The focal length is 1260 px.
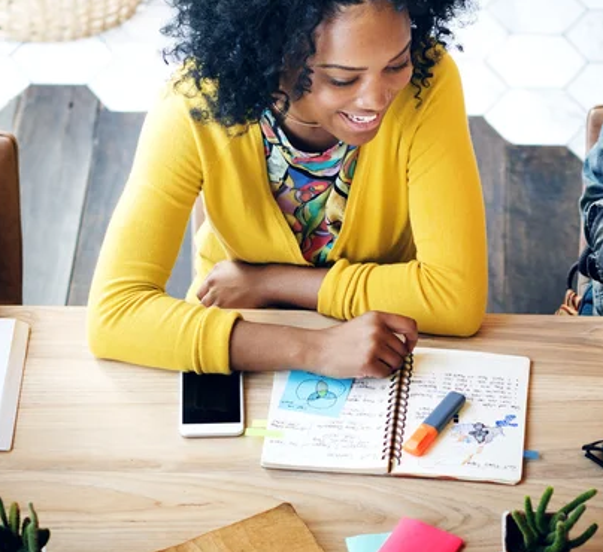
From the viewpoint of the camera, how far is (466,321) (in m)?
1.62

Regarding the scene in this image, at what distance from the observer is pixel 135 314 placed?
5.22 ft

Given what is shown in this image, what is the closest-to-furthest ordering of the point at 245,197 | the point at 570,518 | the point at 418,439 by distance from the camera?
the point at 570,518 → the point at 418,439 → the point at 245,197

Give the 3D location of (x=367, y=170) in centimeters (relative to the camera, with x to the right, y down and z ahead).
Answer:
(9, -14, 173)

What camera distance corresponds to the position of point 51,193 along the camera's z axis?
2.88m

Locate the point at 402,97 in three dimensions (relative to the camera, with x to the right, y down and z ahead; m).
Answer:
(0.14, -0.24, 1.70)

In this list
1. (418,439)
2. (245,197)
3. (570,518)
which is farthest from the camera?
(245,197)

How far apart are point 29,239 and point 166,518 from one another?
1.49m

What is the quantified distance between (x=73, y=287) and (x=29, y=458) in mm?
1249

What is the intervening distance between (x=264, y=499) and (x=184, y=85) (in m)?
0.58

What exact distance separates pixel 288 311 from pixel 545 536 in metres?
0.52

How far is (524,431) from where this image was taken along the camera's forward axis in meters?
1.49

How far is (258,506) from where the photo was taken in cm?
143

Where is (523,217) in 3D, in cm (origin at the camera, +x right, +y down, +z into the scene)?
(50, -13, 284)

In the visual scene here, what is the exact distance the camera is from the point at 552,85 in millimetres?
3198

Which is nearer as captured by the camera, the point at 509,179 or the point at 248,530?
the point at 248,530

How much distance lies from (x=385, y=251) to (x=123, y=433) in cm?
53

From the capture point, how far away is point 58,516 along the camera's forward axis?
4.65 ft

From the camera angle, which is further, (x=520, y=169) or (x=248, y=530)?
(x=520, y=169)

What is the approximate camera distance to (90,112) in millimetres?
3079

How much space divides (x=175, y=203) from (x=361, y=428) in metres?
0.42

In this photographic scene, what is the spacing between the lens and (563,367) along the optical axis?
61.9 inches

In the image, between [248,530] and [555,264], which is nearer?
[248,530]
